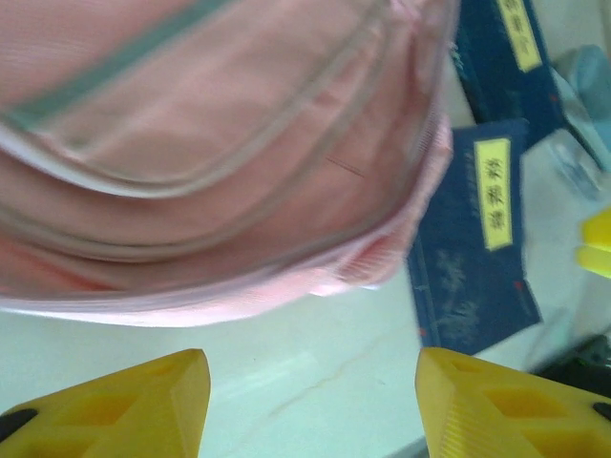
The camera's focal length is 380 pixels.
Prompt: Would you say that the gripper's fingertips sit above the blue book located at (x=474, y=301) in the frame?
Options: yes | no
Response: no

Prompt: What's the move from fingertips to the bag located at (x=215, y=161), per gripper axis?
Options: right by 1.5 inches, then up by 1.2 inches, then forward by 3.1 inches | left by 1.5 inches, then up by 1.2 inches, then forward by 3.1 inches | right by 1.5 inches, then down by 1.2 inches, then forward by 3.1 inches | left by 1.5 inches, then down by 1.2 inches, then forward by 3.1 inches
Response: left by 1.5 inches, then up by 1.2 inches, then forward by 3.1 inches

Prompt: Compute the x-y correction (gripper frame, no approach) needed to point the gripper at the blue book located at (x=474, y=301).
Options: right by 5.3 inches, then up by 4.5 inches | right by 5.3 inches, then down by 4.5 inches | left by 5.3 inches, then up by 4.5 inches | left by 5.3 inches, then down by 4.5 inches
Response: right by 5.3 inches, then down by 4.5 inches

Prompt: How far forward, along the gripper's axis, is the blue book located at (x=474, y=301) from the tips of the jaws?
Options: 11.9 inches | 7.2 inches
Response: 7.2 inches

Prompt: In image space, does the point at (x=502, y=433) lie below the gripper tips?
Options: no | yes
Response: yes

